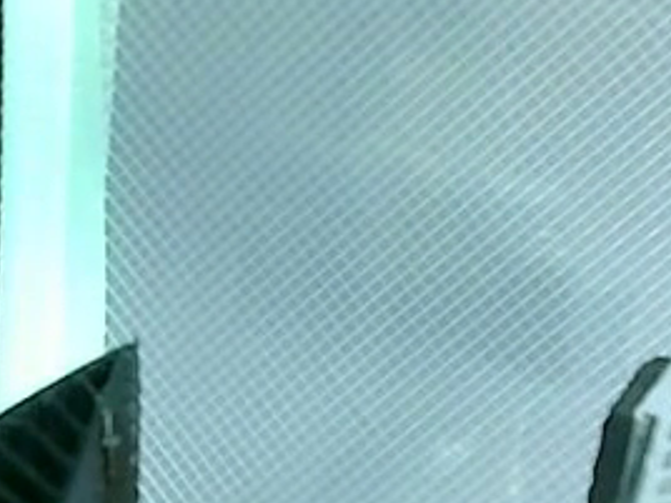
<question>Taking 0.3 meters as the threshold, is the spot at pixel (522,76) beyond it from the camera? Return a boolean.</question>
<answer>false</answer>
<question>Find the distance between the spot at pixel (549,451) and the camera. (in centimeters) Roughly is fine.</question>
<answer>approximately 18 centimeters</answer>
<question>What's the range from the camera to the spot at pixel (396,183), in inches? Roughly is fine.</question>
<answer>approximately 7 inches</answer>
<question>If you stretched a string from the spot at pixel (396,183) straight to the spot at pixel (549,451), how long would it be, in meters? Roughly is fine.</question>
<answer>approximately 0.05 meters</answer>
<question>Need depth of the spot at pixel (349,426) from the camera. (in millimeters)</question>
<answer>approximately 176 millimeters</answer>
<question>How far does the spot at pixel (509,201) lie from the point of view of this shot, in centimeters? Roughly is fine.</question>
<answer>approximately 17 centimeters</answer>
